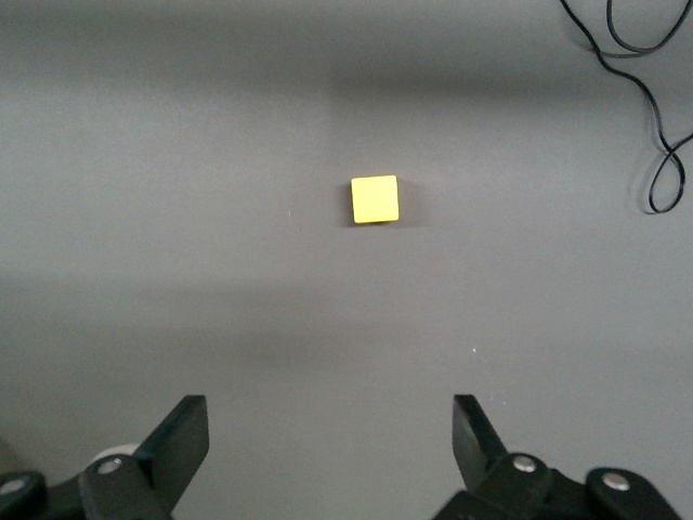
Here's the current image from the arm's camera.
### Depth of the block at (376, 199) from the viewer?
Its depth is about 18.5 in.

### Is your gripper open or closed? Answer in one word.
Open

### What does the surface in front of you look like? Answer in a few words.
Plain, smooth and grey

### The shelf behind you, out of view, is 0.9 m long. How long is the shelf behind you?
The shelf behind you is 0.9 m long.

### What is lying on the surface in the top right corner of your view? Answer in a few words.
A black cable

